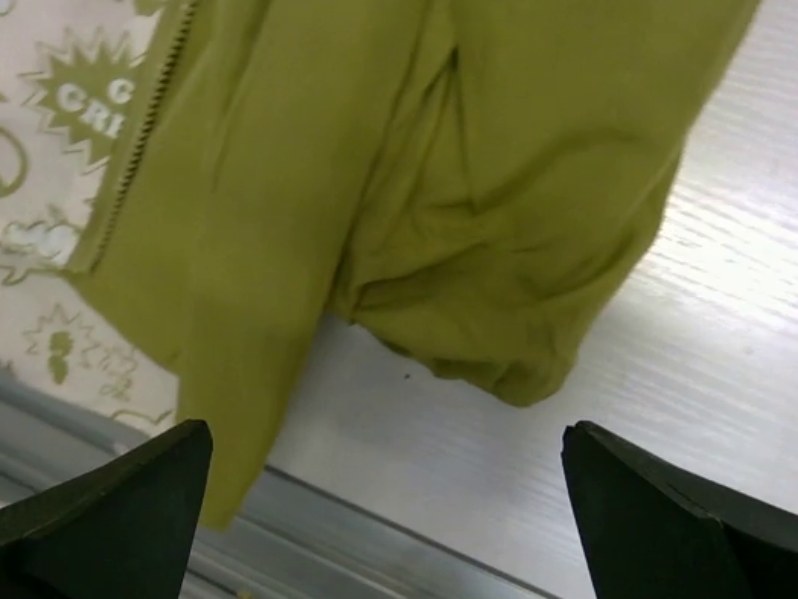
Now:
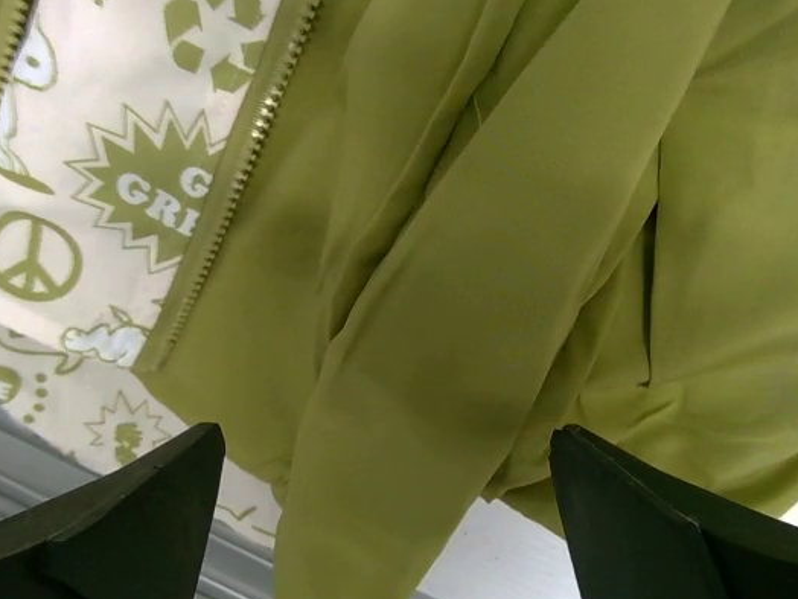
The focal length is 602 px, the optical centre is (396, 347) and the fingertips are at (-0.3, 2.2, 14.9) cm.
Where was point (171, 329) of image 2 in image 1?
[101, 233]
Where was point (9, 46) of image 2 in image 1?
out of view
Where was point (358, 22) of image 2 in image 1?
out of view
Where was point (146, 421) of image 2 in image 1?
[79, 331]
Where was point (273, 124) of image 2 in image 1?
[188, 32]
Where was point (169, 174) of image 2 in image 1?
[100, 85]
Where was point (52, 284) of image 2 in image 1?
[1, 184]
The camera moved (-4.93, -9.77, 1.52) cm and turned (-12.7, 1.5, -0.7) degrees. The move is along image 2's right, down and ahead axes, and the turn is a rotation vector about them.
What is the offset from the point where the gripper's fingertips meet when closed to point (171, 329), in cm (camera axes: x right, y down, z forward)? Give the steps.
In image 1: (101, 233)
Lens distortion: small
With the camera's turn undone = (101, 233) rotated by (12.7, -1.5, 0.7) degrees = (61, 79)
Disparity in y = 79 − 329 = -250 px
Pixels from centre = 79 − 347 = -268 px
Depth = (focal length × move down − pixels from centre × move ahead) ÷ disparity = (602 × (-9.77) − (-268) × 1.52) ÷ (-250) = (-5881.54 − (-407.36)) ÷ (-250) = -5474.18 ÷ (-250) = 21.9 cm
Right of the camera = (x − centre x) × depth ÷ focal length = (171 − 396) × 21.9 ÷ 602 = -8.2 cm
Down from the camera = (y − centre y) × depth ÷ focal length = (329 − 347) × 21.9 ÷ 602 = -0.7 cm
From the fingertips = (right, down, depth) − fingertips = (-8.2, -0.7, 21.9) − (-0.3, 2.2, 14.9) = (-7.9, -2.9, 7.0) cm
Would closing now pinch that exact spot? no
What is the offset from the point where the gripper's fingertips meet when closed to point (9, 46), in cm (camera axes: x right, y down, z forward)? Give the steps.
In image 1: out of view, so can't triangulate
Depth ≈ 17.2 cm
Right of the camera ≈ -11.2 cm
Down from the camera ≈ -8.7 cm
From the fingertips = (right, down, depth) − fingertips = (-11.2, -8.7, 17.2) − (-0.3, 2.2, 14.9) = (-10.9, -10.9, 2.3) cm
Would closing now pinch that exact spot? no
